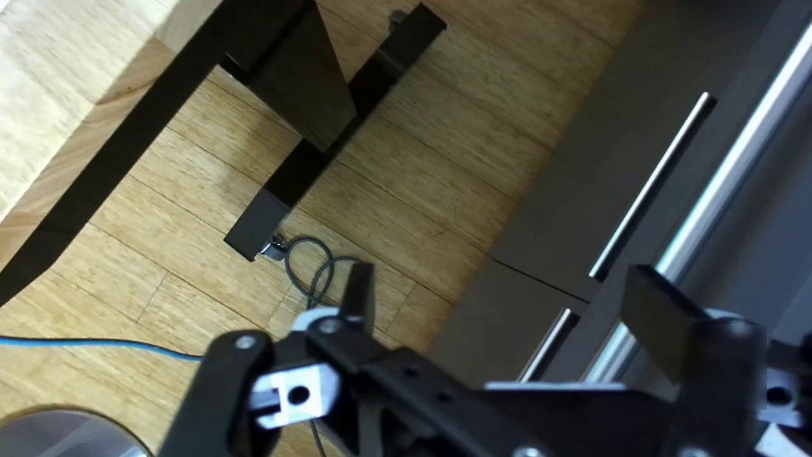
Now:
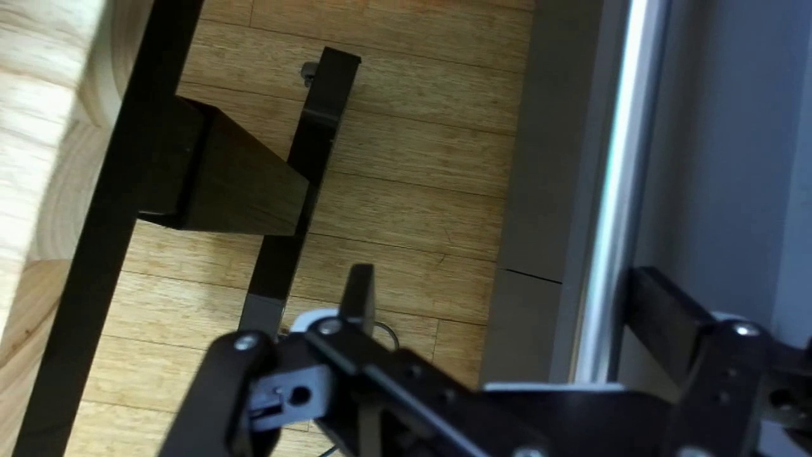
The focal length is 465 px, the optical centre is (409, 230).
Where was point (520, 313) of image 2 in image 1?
[487, 296]
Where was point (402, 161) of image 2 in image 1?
[443, 132]
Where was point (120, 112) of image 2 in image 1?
out of view
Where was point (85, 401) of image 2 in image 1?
[89, 223]
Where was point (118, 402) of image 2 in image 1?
[115, 235]
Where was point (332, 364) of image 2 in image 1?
on the gripper
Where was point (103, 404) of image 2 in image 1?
[102, 231]
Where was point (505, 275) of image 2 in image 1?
[489, 265]
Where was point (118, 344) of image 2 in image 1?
[134, 185]
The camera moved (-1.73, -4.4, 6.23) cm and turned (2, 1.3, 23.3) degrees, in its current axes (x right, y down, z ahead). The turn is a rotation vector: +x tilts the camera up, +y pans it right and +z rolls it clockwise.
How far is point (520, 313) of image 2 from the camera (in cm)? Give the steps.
Same point in image 1: (487, 296)
Lens distortion: small
With the camera's turn undone = (487, 296) rotated by (-2, -1.3, -23.3) degrees = (500, 278)
Parallax in y = 278 - 313 = -35 px
Pixels from centre = 278 - 230 = 48 px
Depth = (focal length * move down - pixels from centre * move ahead) / parallax = (465 * (-4.4) - 48 * 6.23) / (-35) = (-2046 - 299.04) / (-35) = -2345.04 / (-35) = 67.0 cm
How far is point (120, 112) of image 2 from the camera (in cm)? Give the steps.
Same point in image 1: out of view, so can't triangulate
Estimated depth ≈ 21.9 cm
